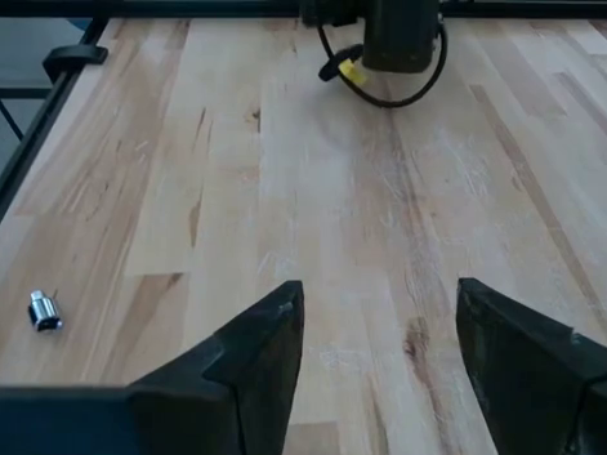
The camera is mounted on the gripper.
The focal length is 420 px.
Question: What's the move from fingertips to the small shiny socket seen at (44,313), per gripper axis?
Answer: Left: 18.8 cm, down: 7.8 cm, forward: 12.1 cm.

